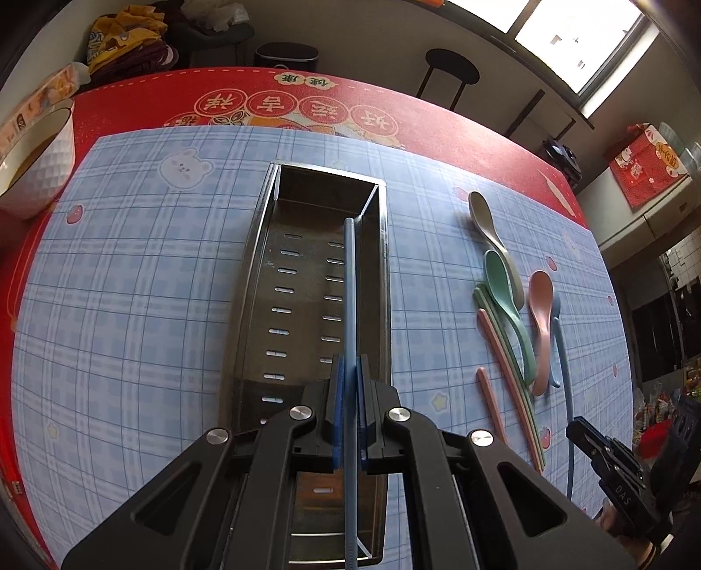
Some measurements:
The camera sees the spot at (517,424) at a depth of 0.205 meters.
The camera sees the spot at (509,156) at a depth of 0.423 meters.
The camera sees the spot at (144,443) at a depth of 0.123 meters.
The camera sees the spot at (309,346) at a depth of 0.185 meters.
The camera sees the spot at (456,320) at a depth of 0.229 meters.
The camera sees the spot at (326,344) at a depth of 0.189 meters.
